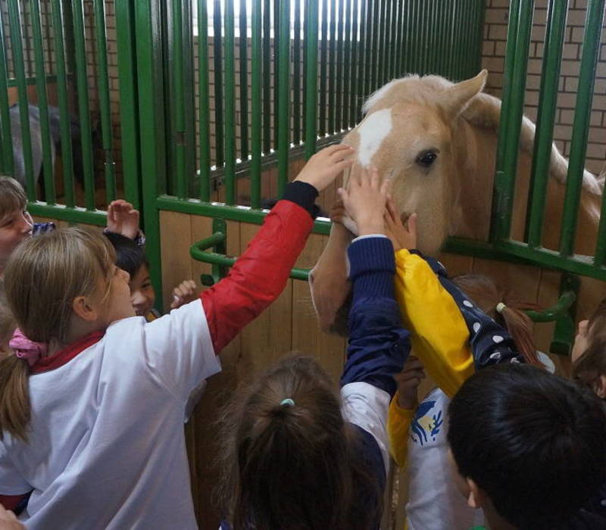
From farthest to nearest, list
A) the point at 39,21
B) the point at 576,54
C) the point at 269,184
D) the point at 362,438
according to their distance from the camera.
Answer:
1. the point at 576,54
2. the point at 269,184
3. the point at 39,21
4. the point at 362,438

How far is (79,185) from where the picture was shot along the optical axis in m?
3.85

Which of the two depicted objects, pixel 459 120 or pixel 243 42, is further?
pixel 243 42

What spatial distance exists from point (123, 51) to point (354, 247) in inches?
39.9

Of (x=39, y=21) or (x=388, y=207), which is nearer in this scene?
(x=388, y=207)

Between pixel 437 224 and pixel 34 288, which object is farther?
pixel 437 224

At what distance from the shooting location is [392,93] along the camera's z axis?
1.29m

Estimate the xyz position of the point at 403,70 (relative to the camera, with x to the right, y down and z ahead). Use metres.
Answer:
(0.44, -0.85, 2.88)

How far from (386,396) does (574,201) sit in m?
0.59

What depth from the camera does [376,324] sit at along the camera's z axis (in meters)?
0.99

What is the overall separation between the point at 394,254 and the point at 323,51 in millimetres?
1504

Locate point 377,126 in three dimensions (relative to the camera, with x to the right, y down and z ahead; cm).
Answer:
(14, -26, 123)

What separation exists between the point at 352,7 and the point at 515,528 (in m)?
2.06

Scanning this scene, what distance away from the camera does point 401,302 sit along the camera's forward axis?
1.05 m

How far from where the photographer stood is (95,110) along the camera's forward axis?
3.76 m

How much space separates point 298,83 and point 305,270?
43.9 inches

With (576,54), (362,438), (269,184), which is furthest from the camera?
(576,54)

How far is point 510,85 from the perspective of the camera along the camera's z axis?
130 cm

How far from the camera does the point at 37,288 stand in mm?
1003

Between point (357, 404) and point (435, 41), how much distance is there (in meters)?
2.60

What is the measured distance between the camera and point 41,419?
102 cm

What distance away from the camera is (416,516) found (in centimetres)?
121

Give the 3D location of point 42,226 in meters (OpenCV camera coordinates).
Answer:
(-0.71, -0.11, 1.80)
